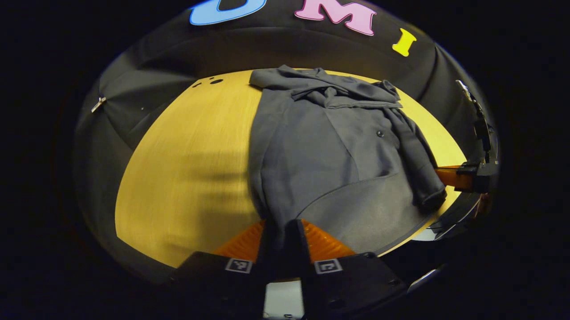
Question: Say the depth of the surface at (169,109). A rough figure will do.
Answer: 32 cm.

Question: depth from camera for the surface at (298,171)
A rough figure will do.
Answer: 17 cm.

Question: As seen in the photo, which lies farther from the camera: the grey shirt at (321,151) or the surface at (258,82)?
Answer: The surface at (258,82).

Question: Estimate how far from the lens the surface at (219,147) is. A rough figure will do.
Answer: 20 cm.

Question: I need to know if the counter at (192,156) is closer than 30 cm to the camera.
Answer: Yes.

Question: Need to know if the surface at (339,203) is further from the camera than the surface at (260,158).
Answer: No.

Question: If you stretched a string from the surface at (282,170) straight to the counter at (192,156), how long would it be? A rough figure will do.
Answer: 15 cm.

